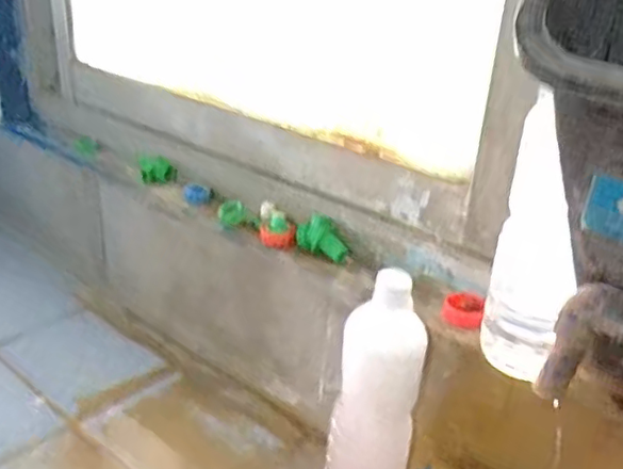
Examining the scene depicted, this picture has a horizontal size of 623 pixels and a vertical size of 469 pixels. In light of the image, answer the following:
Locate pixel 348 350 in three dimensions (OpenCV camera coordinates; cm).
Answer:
(3.3, 10.2, 58.3)

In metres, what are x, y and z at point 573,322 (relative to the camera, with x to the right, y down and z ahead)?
(0.160, 0.054, 0.402)

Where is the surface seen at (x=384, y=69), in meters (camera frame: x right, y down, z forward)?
(0.124, -0.278, 1.124)

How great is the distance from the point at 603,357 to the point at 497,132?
8.13 inches

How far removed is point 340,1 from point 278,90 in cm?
17.5

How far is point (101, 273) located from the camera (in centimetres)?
95.2

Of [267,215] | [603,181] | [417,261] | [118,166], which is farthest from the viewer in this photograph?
[118,166]

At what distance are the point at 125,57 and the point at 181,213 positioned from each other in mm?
338

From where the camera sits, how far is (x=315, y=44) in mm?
1106

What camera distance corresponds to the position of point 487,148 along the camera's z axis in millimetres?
591

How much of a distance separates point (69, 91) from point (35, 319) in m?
0.335

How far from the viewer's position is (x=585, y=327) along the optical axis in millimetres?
398

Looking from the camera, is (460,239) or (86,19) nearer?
(460,239)

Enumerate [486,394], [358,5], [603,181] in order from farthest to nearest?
1. [358,5]
2. [486,394]
3. [603,181]

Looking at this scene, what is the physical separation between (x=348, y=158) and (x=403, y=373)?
0.242 m

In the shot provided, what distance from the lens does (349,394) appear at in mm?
601

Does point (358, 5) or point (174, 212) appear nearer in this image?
point (174, 212)

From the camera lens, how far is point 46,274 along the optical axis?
1026mm

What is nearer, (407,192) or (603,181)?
(603,181)

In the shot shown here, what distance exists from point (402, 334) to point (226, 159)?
364 millimetres

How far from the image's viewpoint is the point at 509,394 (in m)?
0.580

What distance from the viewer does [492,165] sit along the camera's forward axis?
59.5 cm

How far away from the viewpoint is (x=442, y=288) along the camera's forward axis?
65.5 centimetres
